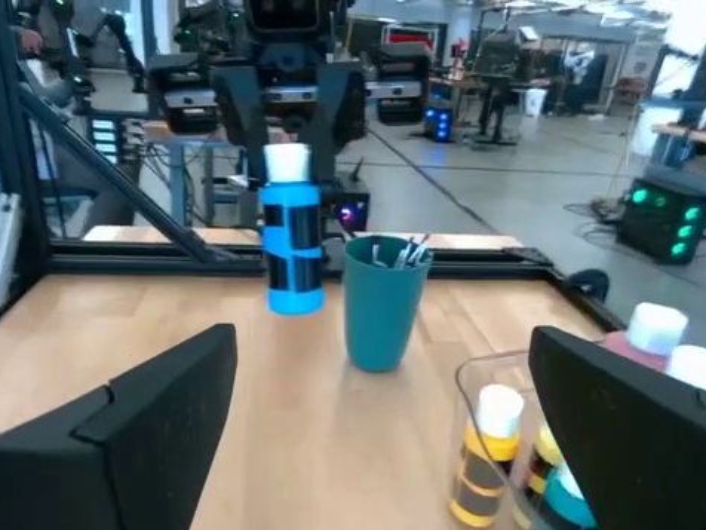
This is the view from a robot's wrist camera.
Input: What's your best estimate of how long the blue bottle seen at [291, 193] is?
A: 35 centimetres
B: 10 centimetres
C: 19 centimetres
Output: B
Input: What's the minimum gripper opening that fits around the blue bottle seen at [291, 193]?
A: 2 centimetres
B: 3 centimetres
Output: B
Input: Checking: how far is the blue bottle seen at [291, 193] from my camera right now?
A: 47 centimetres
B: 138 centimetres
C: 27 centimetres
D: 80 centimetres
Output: C
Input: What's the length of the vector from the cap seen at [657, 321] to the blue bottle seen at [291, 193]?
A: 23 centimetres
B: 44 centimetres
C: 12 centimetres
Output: A
